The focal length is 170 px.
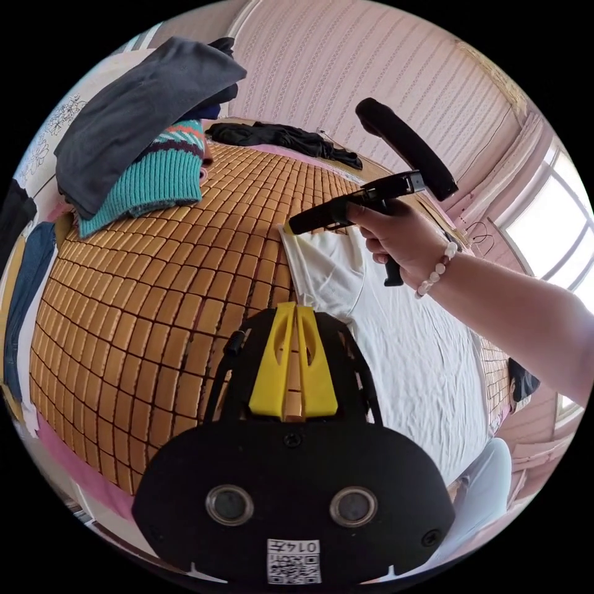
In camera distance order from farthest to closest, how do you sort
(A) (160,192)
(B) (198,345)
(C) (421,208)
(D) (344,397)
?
1. (C) (421,208)
2. (A) (160,192)
3. (B) (198,345)
4. (D) (344,397)

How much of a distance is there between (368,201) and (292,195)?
0.246 m

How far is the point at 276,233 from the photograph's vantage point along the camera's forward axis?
0.258 metres

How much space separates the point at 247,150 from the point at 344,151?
586mm

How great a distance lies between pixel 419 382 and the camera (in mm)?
212

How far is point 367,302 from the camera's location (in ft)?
0.818

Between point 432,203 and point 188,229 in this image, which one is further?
point 432,203

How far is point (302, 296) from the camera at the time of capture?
217 millimetres

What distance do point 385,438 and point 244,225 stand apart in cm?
28.4

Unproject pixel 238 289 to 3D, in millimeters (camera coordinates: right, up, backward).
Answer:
(-69, 16, -191)

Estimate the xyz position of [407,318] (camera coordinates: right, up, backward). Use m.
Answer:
(0.187, -0.025, -0.267)

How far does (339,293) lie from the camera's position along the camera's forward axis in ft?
0.783

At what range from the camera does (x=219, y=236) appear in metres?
0.222

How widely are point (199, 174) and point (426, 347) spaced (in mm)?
506

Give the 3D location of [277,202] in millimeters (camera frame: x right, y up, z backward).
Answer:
(-43, 197, -305)

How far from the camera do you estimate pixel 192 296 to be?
16.9cm

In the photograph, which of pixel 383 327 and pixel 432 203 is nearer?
pixel 383 327

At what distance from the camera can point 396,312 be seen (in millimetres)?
264

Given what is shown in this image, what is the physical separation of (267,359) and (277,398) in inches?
0.79

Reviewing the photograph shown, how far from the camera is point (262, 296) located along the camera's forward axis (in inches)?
7.85

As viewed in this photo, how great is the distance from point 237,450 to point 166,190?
1.048ft

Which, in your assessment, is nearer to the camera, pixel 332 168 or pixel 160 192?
pixel 160 192

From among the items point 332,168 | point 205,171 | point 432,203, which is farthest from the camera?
point 432,203
